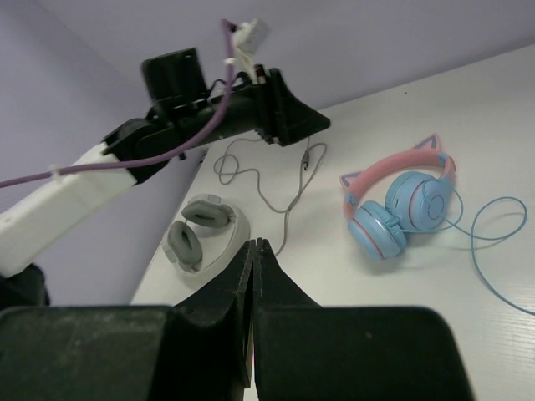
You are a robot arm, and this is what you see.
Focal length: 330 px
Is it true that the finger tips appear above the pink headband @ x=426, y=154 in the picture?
no
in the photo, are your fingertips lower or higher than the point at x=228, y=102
lower
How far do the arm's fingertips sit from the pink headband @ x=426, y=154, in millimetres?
443 millimetres
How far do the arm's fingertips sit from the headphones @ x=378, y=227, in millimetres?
316 millimetres
